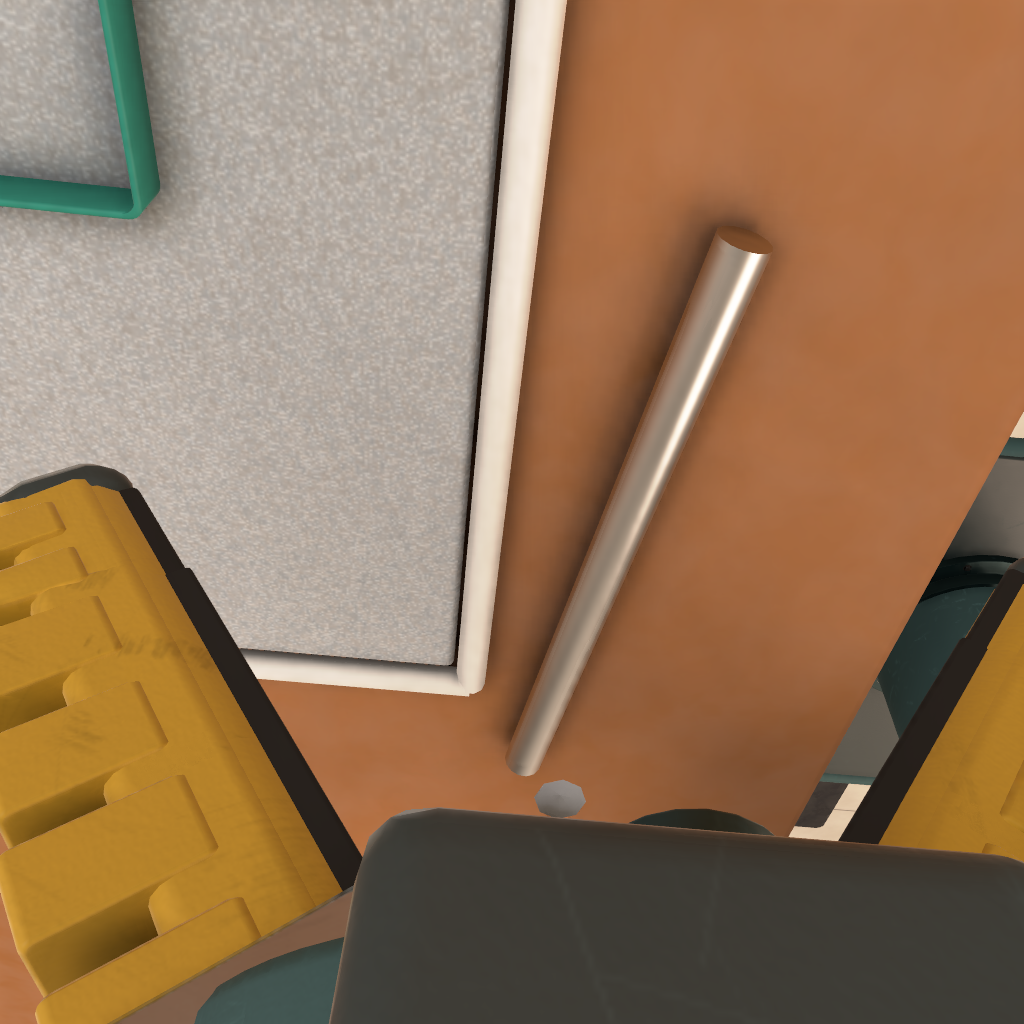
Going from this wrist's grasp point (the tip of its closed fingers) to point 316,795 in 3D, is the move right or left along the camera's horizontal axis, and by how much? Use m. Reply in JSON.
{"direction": "left", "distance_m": 0.026}

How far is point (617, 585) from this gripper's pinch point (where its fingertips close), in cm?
31.7

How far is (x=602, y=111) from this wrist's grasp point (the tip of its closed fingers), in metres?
0.24

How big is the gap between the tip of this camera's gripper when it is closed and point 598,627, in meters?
0.34

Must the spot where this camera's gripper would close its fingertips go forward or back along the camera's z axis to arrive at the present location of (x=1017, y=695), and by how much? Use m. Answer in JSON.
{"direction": "back", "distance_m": 0.031}

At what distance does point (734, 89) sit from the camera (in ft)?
1.03

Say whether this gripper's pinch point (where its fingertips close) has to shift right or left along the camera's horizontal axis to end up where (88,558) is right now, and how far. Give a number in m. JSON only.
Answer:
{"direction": "left", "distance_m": 0.055}

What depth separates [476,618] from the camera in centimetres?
46.3

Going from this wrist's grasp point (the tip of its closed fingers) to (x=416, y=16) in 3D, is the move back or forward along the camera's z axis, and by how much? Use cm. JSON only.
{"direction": "forward", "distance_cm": 16.3}

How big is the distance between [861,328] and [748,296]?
0.198ft

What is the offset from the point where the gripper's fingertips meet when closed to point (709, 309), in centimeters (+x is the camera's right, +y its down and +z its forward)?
(6.7, -8.7, 21.6)

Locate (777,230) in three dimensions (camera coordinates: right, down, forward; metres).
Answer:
(0.100, -0.106, 0.346)

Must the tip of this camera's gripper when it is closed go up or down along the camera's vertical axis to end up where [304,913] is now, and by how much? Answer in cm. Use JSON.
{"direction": "down", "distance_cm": 2.1}

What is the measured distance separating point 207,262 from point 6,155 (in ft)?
0.24

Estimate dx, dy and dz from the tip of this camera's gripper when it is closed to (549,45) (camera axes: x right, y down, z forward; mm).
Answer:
(4, -159, 162)

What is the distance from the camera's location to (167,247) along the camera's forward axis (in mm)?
347

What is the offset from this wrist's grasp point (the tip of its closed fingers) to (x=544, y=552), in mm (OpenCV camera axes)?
(9, 9, 327)

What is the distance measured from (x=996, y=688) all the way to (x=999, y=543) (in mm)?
798

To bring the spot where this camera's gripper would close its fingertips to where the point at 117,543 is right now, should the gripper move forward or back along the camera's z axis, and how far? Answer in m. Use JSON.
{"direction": "back", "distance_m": 0.024}

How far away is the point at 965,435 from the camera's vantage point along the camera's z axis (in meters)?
0.40
